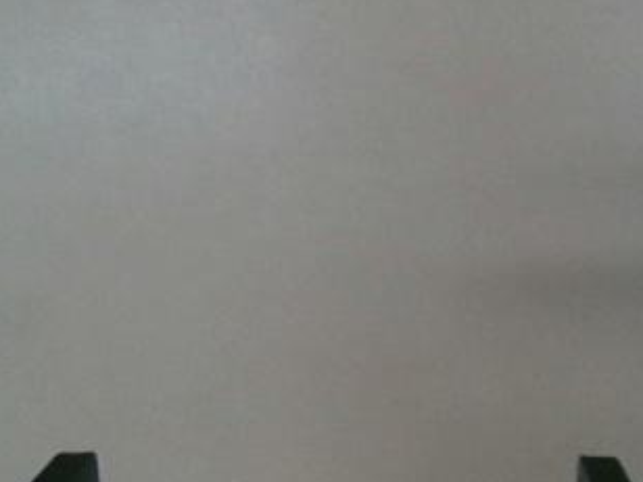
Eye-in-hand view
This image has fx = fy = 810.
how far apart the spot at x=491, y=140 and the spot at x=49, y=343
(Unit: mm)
374 millimeters.
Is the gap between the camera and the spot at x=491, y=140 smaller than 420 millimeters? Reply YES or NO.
NO.
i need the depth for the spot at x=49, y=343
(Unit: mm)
650 millimeters.
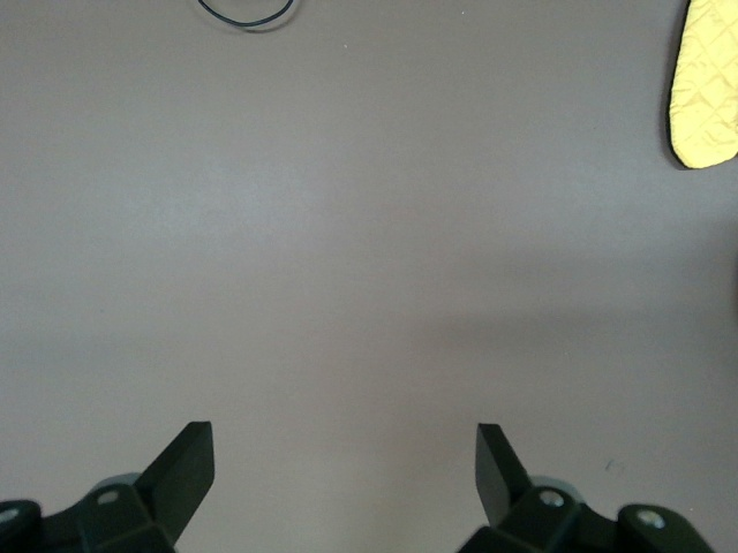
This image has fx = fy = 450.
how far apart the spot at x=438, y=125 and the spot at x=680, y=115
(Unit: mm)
309 millimeters.
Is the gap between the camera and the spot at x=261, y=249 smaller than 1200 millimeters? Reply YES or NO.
YES.
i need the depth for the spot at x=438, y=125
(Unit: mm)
584 millimeters.
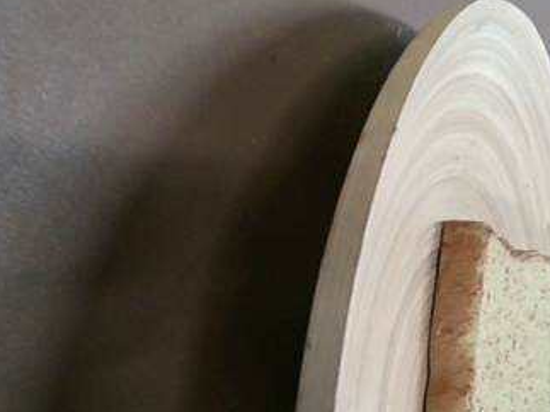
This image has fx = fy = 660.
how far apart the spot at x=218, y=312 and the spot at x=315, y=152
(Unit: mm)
62 millimeters.
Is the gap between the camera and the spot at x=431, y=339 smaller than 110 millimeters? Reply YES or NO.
NO.
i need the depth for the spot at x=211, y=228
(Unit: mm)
171 millimeters.
